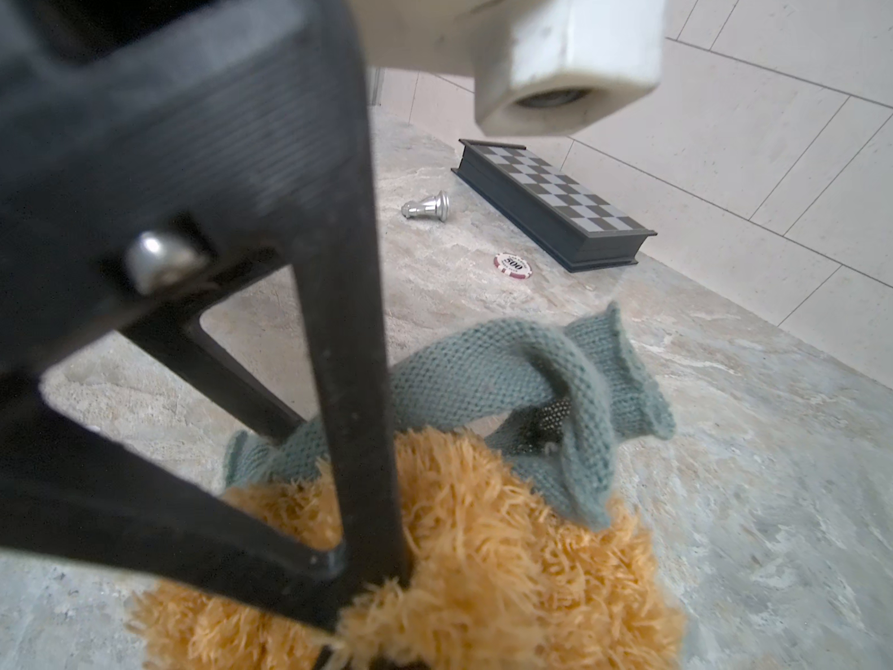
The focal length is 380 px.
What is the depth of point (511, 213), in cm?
47.3
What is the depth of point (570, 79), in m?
0.067
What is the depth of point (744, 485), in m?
0.256
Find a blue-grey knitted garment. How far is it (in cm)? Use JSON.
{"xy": [578, 391], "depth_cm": 10.0}
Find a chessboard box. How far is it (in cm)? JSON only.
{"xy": [574, 224], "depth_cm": 40.4}
